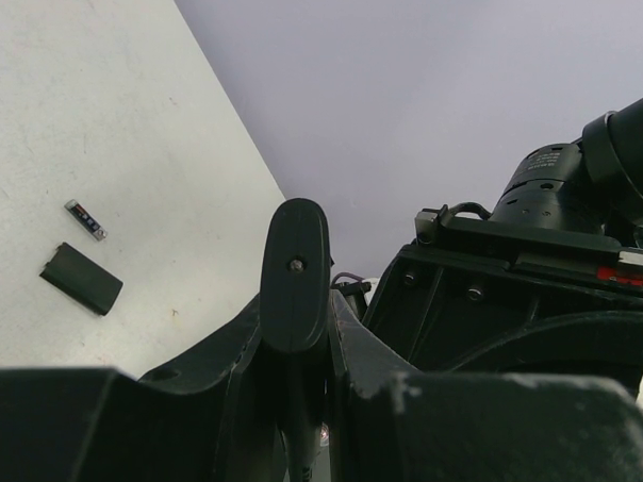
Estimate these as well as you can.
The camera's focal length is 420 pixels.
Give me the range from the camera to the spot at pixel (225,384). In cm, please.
6.7 centimeters

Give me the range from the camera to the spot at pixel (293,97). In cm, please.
76.7 centimeters

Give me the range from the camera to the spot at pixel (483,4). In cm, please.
66.1 centimeters

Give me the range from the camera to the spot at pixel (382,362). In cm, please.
8.2 centimeters

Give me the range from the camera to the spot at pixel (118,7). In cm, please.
55.2 centimeters

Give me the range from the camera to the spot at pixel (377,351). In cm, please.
8.8 centimeters

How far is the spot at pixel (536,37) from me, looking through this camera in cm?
67.0 centimeters

